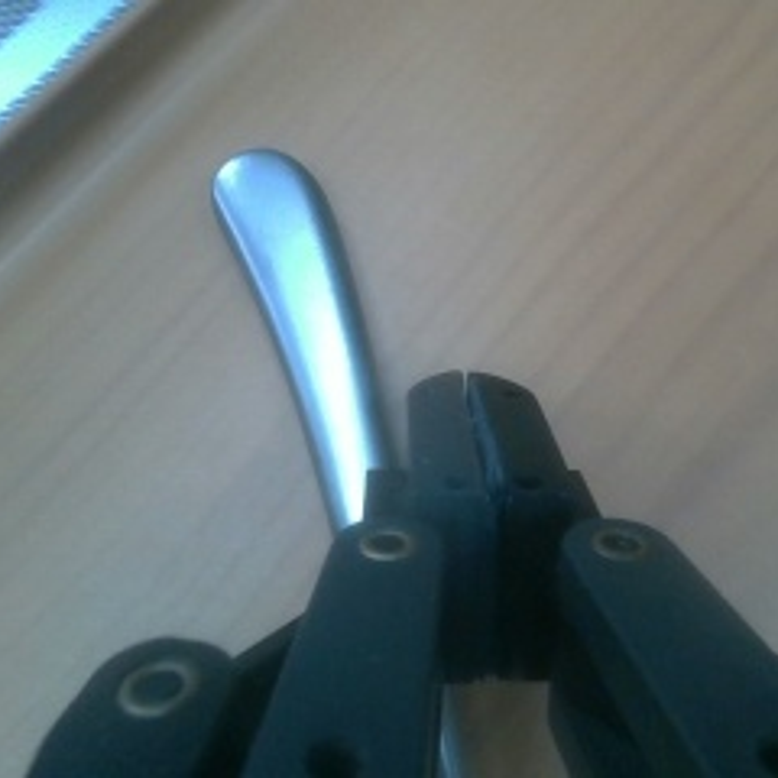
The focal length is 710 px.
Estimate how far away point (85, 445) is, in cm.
11.3
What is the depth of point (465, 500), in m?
0.077
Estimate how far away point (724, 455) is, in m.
0.116
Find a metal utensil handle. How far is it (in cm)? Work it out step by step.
Position in the image: (299, 316)
Edge pixels: (276, 347), (361, 315)
Span in pixels = √((361 - 276)² + (347 - 315)²) = 91 px
Actual span ≈ 1.5 cm
Distance = focal length × actual span / span in pixels = 710 × 1.5 / 91 = 11.7 cm
